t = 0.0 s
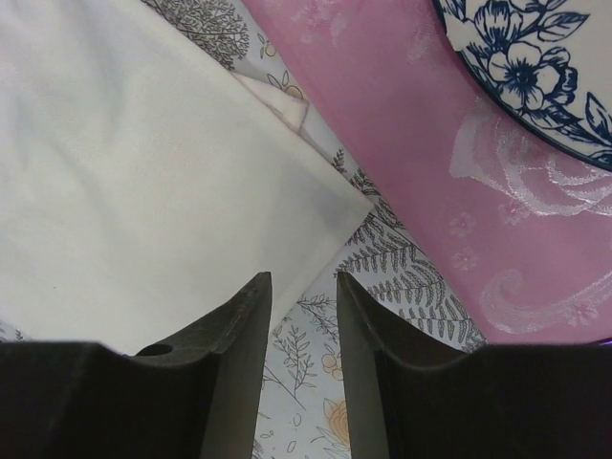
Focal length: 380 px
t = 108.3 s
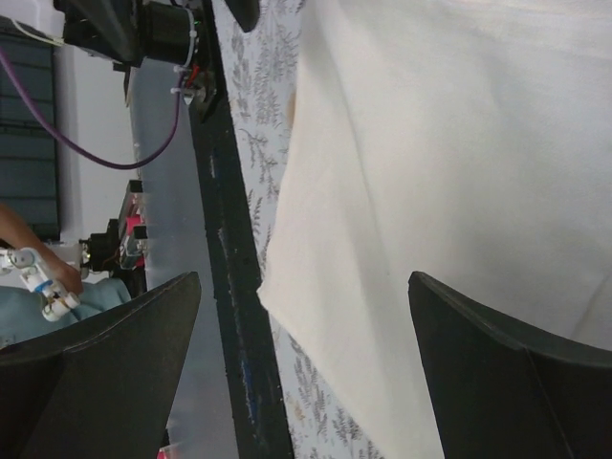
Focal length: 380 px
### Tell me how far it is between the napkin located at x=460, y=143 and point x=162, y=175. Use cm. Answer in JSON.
{"result_cm": 59.1}

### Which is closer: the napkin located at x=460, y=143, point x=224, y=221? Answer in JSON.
{"result": "napkin located at x=460, y=143"}

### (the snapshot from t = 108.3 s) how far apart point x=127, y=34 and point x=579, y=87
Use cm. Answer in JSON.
{"result_cm": 16.8}

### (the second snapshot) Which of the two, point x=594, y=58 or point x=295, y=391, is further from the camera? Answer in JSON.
{"result": "point x=295, y=391"}

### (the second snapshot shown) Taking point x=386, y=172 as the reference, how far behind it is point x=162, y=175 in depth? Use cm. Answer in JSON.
{"result_cm": 45.5}

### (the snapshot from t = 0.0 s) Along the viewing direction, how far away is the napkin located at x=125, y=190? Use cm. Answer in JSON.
{"result_cm": 21.2}

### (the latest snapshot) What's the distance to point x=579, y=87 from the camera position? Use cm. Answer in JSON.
{"result_cm": 13.0}

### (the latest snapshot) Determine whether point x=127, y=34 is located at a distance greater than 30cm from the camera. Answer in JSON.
{"result": false}

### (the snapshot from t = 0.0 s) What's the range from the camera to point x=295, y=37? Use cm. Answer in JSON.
{"result_cm": 16.5}

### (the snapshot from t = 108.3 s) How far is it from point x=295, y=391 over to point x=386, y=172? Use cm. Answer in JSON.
{"result_cm": 19.3}

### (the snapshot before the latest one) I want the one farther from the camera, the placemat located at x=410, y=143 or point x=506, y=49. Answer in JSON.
{"result": "placemat located at x=410, y=143"}

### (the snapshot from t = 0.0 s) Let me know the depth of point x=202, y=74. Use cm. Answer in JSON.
{"result_cm": 19.1}

